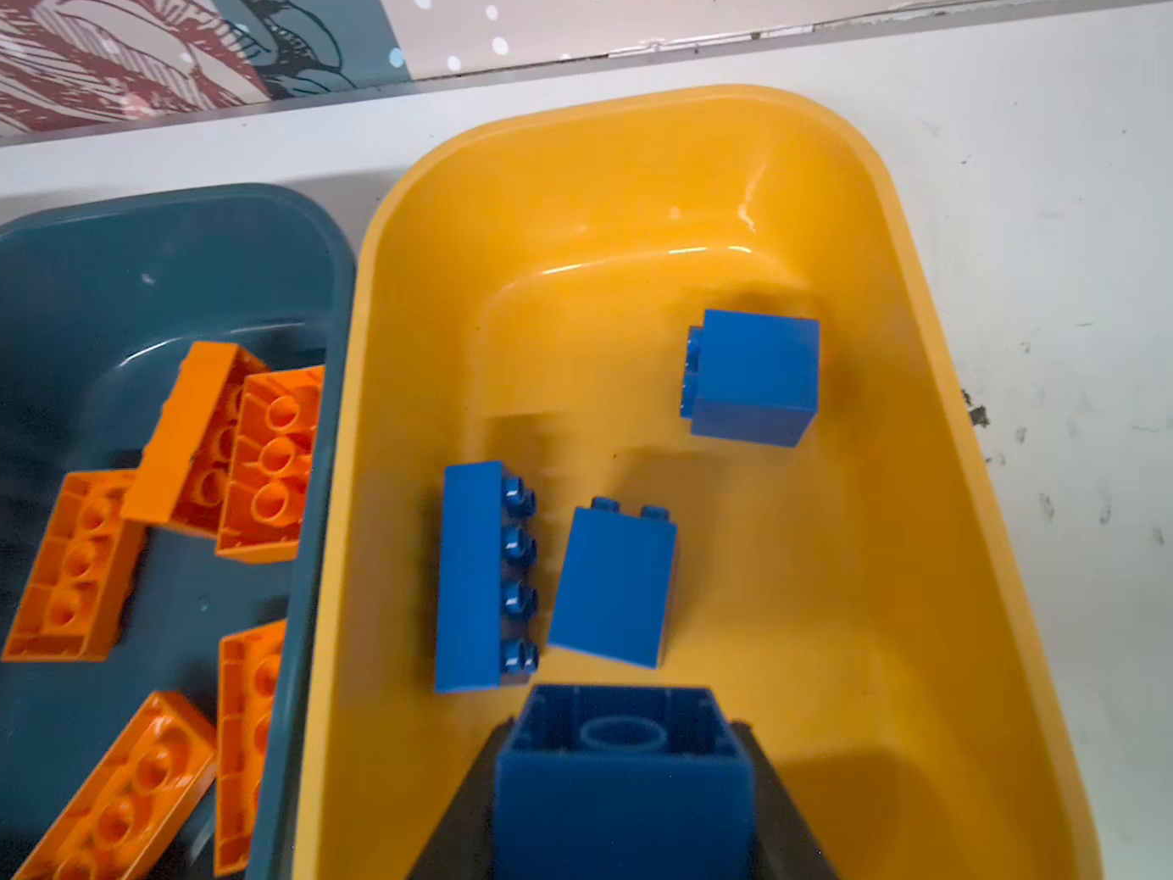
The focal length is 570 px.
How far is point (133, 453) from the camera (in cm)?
23.4
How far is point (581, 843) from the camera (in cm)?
6.9
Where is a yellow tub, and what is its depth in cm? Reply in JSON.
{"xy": [564, 236], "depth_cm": 22.8}
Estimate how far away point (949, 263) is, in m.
0.230
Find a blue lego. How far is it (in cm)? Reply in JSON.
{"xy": [626, 769], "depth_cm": 6.9}
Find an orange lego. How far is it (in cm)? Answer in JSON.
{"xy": [78, 879], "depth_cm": 17.4}
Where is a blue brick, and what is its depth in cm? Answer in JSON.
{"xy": [485, 593], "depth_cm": 17.0}
